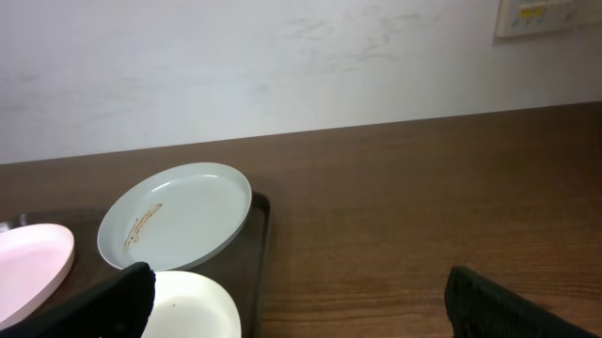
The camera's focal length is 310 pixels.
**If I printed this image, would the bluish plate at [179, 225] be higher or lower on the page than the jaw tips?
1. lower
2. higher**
2

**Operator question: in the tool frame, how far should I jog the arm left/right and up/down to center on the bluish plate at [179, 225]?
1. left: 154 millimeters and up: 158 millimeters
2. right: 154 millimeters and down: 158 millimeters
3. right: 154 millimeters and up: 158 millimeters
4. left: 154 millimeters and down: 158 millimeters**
4

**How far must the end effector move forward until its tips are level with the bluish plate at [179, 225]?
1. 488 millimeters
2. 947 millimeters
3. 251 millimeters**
3

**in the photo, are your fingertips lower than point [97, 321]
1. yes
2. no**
2

